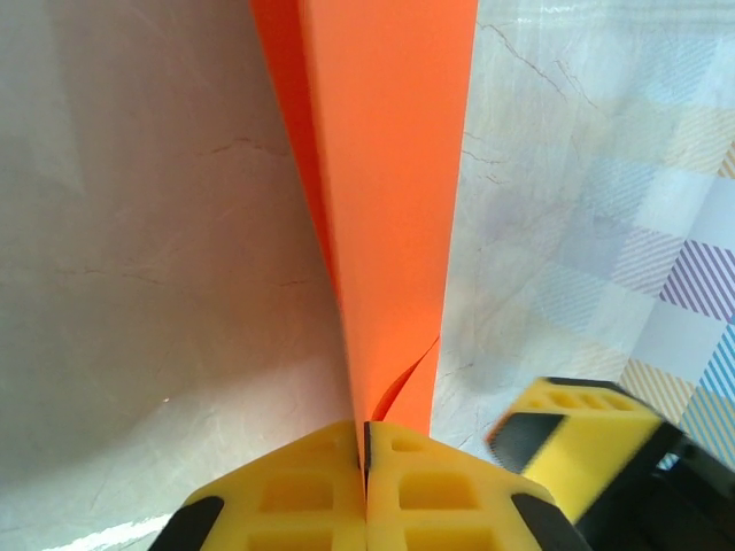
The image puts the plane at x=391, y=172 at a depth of 104 mm.
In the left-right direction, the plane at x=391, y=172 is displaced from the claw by 6 mm to the right.
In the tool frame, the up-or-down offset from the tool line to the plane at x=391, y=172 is 48 mm up.
